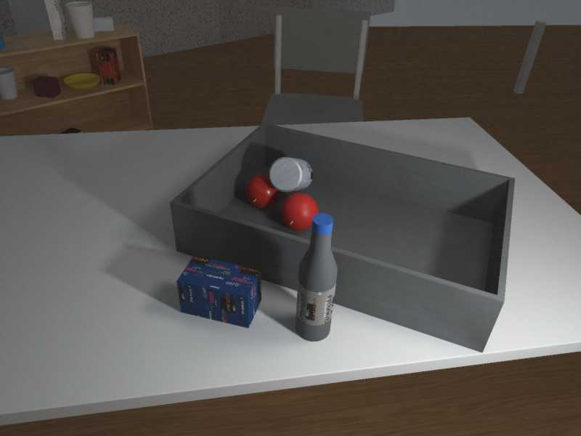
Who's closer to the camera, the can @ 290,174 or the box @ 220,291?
the box

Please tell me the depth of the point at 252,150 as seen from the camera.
114.6 centimeters

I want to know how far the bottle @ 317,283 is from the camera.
70.5 centimeters

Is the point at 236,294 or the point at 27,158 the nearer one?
the point at 236,294

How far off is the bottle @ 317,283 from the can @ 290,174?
34.7 centimeters

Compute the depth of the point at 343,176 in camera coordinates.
116.7 centimeters

